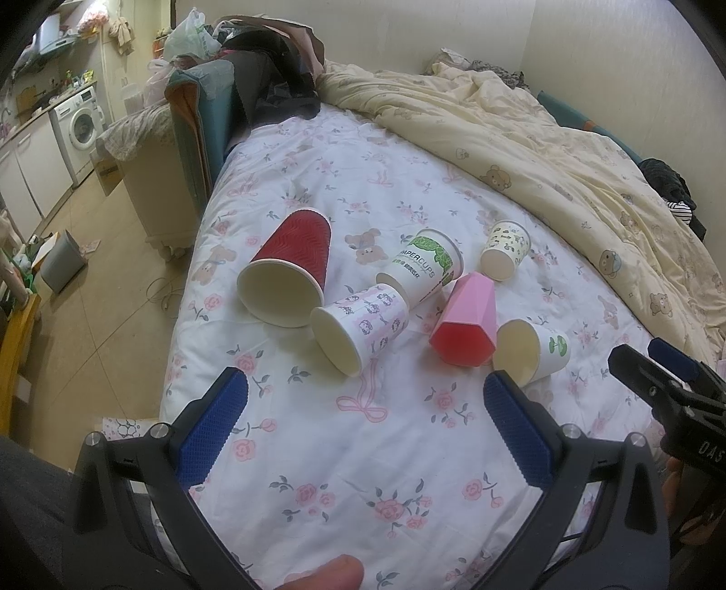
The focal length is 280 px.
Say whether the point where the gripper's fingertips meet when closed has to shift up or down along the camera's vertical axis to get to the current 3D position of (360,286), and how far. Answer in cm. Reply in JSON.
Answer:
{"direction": "up", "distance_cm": 4.0}

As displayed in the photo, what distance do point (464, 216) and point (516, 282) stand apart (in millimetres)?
154

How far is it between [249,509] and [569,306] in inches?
18.50

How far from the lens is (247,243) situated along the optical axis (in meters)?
0.32

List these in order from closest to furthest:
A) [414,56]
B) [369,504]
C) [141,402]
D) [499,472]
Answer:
[369,504]
[499,472]
[141,402]
[414,56]

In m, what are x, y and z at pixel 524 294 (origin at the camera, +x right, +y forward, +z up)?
(0.232, 0.359, -0.005)

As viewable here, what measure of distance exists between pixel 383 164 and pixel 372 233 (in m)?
0.22

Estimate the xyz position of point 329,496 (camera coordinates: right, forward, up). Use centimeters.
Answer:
(-2.9, 17.8, -16.4)

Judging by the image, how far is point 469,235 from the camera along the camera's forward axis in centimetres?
42.4

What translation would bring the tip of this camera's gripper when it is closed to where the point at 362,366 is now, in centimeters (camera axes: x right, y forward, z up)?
(-0.2, 9.3, -2.7)

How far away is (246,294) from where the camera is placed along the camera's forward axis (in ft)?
0.84

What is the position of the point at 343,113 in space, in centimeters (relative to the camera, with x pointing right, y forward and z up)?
(-6.4, 72.1, 53.8)

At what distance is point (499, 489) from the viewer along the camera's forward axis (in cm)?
19.0

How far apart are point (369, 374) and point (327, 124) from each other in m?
0.64

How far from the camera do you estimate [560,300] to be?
1.162 ft

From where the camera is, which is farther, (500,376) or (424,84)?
(424,84)

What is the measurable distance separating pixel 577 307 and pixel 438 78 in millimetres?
1176

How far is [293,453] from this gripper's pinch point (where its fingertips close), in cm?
12.9

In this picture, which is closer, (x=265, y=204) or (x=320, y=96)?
(x=265, y=204)

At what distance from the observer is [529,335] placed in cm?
23.5

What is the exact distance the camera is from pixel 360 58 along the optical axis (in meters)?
1.10

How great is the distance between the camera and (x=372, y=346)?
227mm

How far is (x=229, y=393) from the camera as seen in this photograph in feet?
0.30

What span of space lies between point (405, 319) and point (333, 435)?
123 millimetres

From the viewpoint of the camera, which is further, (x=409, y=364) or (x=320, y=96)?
(x=320, y=96)

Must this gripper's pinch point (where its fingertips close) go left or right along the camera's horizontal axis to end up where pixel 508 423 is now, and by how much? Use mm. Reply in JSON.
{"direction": "right", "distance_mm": 52}

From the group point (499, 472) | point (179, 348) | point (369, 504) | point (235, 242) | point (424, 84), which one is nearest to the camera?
point (369, 504)
